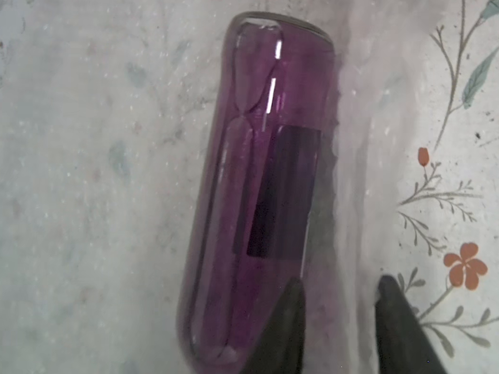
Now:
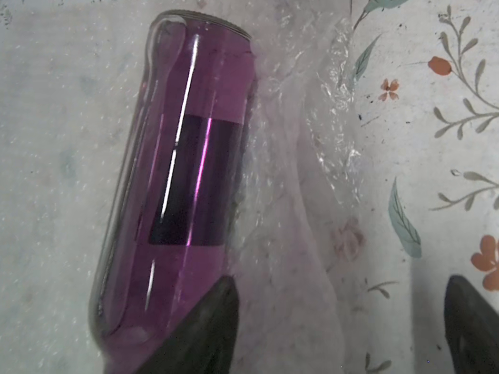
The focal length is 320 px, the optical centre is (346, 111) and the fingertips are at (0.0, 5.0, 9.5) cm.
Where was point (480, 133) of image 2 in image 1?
out of view
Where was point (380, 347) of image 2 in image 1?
out of view
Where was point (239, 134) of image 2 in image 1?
[323, 143]
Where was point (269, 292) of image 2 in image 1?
[370, 315]
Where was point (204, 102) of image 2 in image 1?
[295, 111]
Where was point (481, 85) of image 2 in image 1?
out of view
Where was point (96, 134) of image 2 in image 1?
[153, 131]
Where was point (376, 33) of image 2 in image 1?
[496, 42]
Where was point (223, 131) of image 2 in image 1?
[312, 140]
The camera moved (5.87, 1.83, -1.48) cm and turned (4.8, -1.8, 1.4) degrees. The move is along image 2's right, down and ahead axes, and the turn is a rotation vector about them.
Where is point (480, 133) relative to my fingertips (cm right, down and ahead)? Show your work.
In image 1: out of view, so can't triangulate
Depth ≈ 13.5 cm
Right of the camera = (x - centre x) * depth / focal length = (480 - 346) * 13.5 / 320 = 5.7 cm
Down from the camera = (y - centre y) * depth / focal length = (133 - 111) * 13.5 / 320 = 0.9 cm
From the fingertips = (right, down, depth) - fingertips = (5.7, 0.9, 13.5) - (0.0, 5.0, 9.5) = (5.7, -4.1, 4.0) cm
Between the fingers? no
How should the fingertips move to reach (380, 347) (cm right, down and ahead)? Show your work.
In image 1: out of view, so can't triangulate
Depth ≈ 13.4 cm
Right of the camera ≈ 1.5 cm
Down from the camera ≈ 9.3 cm
From the fingertips = (right, down, depth) - fingertips = (1.5, 9.3, 13.4) - (0.0, 5.0, 9.5) = (1.5, 4.3, 3.9) cm
Between the fingers? no
